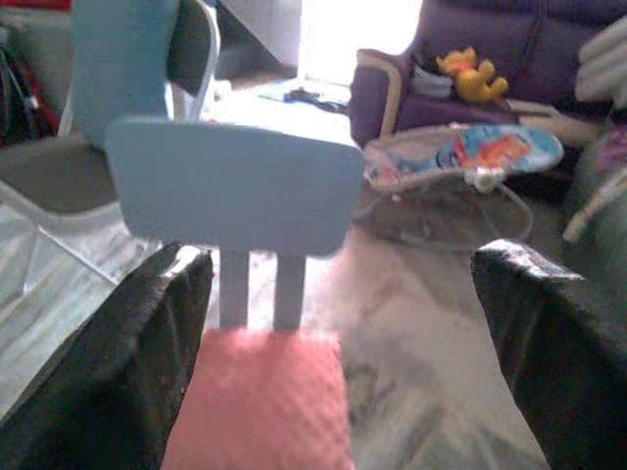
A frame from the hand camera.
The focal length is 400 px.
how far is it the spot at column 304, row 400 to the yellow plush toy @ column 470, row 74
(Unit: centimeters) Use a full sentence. The spot at column 304, row 400 and the yellow plush toy @ column 470, row 74 sit about 155.1 cm from each other.
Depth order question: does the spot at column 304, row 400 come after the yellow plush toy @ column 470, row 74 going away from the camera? No.
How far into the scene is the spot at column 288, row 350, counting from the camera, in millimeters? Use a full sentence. The z-distance from the camera to the spot at column 288, row 350 is 565 mm.
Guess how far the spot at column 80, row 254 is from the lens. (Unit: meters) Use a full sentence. The depth of the spot at column 80, row 254 is 1.172 m.
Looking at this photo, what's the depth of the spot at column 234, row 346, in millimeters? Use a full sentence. The camera sees the spot at column 234, row 346 at a depth of 557 mm.
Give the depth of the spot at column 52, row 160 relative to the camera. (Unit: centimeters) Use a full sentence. The camera sees the spot at column 52, row 160 at a depth of 85.2 cm.
